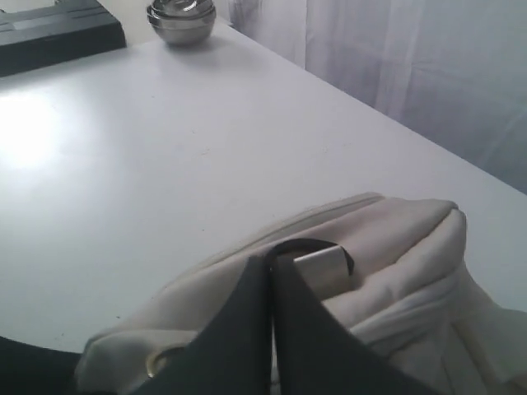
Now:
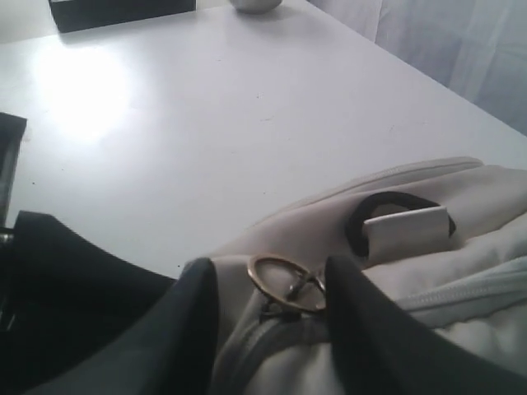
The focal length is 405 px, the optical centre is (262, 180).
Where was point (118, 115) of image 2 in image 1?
[50, 163]
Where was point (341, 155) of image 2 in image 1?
[277, 182]
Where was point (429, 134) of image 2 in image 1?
[358, 153]
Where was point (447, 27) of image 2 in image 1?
[367, 49]
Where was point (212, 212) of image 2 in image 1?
[152, 255]
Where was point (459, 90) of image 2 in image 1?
[385, 107]
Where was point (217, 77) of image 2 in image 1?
[152, 114]
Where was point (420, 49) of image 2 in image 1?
[346, 71]
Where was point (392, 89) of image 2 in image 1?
[322, 112]
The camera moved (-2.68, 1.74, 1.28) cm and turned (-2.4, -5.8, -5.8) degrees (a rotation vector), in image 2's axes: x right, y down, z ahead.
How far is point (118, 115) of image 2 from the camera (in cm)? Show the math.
In image 1: (50, 163)
Lens distortion: small
With the camera's turn undone = (50, 163) rotated by (2.4, 5.8, 5.8) degrees = (103, 129)
Shift in x = 103 - 118 = -15 px
Pixels from centre = 103 - 262 = -159 px
Depth = (focal length * move right - pixels from centre * move ahead) / shift = (405 * (-2.68) - (-159) * 1.28) / (-15) = (-1085.4 - (-203.52)) / (-15) = -881.88 / (-15) = 58.8 cm
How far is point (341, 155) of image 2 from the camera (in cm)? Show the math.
In image 1: (277, 182)
Lens distortion: small
With the camera's turn undone = (277, 182) rotated by (2.4, 5.8, 5.8) degrees = (319, 169)
Shift in x = 319 - 341 = -22 px
Pixels from centre = 319 - 262 = 57 px
Depth = (focal length * move right - pixels from centre * move ahead) / shift = (405 * (-2.68) - 57 * 1.28) / (-22) = (-1085.4 - 72.96) / (-22) = -1158.36 / (-22) = 52.7 cm
